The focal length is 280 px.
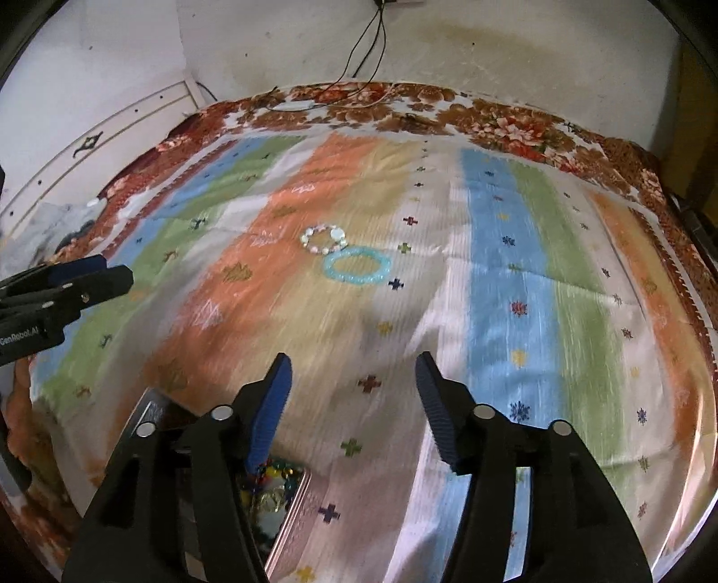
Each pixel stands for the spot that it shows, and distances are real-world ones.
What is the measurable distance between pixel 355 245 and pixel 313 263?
5.6cm

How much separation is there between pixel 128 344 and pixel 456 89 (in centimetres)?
107.8

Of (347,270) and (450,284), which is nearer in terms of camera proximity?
(450,284)

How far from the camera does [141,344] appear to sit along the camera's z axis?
0.245m

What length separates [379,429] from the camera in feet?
0.649

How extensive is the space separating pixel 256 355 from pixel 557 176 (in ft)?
2.345

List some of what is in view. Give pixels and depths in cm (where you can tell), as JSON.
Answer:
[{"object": "white bead bracelet", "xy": [323, 239]}, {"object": "white headboard panel", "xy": [112, 130]}, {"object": "turquoise bead bracelet", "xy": [356, 265]}, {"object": "metal tin", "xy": [295, 507], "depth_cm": 15.6}, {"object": "striped bedspread", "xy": [502, 278], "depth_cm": 29.4}]

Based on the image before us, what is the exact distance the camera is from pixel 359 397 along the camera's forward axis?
219 mm

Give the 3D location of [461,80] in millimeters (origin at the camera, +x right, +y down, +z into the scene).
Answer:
(359, -739, 692)

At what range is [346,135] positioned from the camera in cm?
59.6

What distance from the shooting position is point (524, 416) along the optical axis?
195 millimetres

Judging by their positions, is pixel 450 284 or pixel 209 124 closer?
pixel 450 284

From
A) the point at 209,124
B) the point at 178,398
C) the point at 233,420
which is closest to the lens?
the point at 233,420

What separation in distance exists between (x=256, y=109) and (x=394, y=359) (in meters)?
1.017

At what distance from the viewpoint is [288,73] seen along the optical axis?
810mm

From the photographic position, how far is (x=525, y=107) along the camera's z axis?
26.10 inches

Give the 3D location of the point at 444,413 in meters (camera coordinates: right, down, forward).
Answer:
(0.028, 0.039, 0.081)

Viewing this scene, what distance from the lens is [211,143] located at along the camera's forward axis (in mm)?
679
